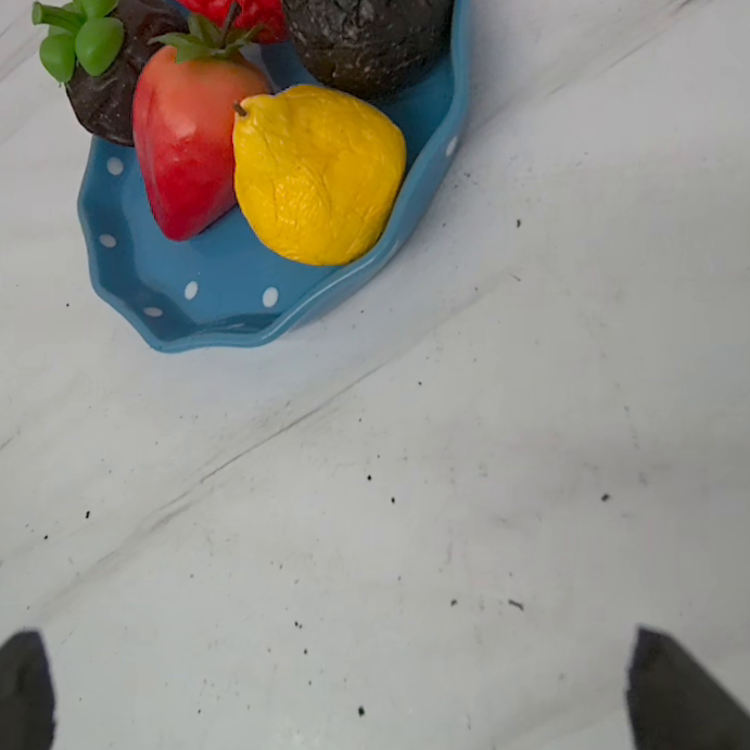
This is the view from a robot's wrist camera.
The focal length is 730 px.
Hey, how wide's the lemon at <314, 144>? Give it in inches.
2.1 in
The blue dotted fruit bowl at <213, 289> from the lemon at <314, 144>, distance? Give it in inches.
3.6 in
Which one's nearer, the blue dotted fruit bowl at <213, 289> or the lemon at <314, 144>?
the lemon
